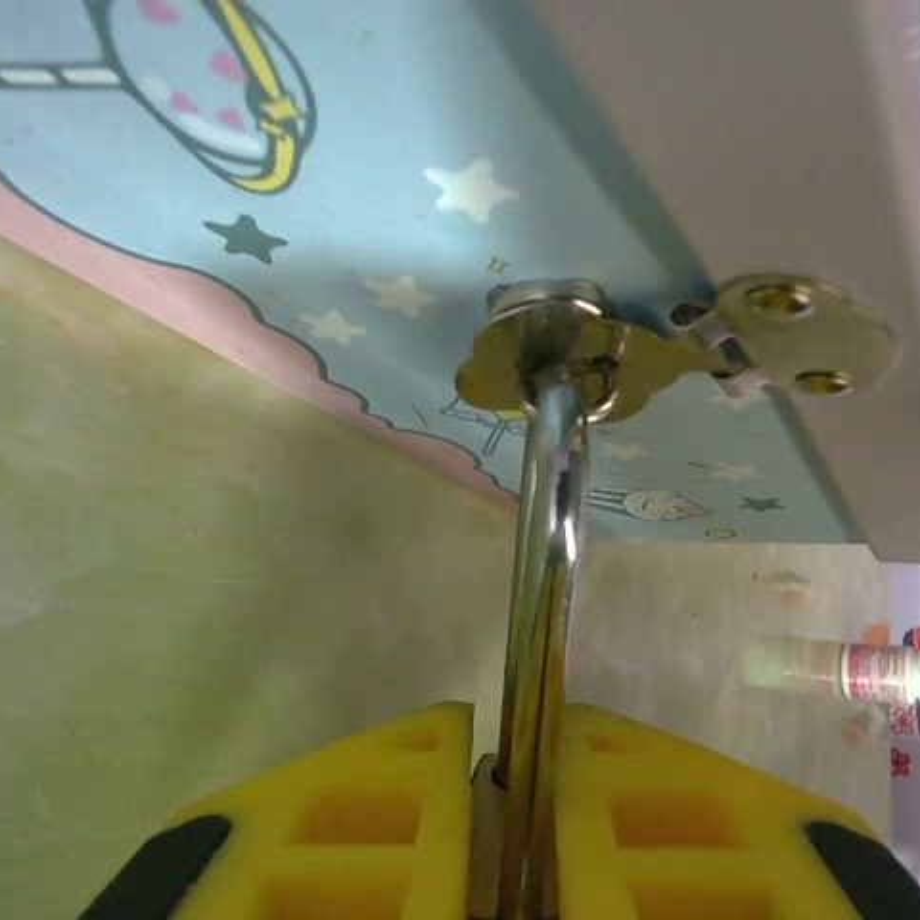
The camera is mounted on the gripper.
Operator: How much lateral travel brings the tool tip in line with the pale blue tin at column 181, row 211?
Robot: 27 mm to the left
